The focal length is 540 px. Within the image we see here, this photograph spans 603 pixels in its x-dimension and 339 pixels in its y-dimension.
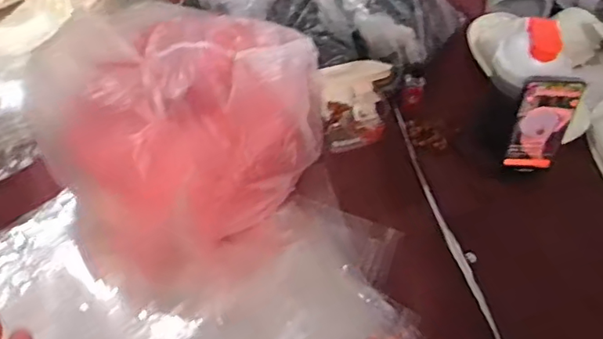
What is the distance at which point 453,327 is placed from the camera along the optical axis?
2.000 feet

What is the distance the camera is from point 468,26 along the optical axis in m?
0.930

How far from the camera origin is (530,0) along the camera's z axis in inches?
37.37

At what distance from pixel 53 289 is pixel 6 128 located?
29.4 centimetres

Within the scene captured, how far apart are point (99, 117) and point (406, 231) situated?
374 millimetres

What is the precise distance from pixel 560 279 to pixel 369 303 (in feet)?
0.841

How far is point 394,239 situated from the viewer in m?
0.669

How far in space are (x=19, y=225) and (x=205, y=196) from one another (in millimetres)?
238

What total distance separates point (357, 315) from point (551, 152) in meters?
0.369

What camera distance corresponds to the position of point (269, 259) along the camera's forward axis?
0.631 m

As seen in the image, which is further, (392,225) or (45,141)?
(392,225)

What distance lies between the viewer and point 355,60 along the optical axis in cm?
79.5

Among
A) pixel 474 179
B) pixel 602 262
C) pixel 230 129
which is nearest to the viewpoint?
pixel 230 129

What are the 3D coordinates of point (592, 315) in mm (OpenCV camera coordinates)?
(347, 174, 627)

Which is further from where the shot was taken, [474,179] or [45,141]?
[474,179]

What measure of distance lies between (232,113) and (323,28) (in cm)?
28.7

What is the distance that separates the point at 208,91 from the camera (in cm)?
60.8

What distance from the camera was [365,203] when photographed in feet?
2.316

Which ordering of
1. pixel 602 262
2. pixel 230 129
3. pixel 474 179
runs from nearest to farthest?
1. pixel 230 129
2. pixel 602 262
3. pixel 474 179

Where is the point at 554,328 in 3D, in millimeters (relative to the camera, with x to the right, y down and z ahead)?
(297, 187, 621)

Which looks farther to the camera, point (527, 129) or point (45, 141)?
point (527, 129)

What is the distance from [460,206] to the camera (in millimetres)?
730

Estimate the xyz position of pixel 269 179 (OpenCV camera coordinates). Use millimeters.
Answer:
(-35, 11, 618)
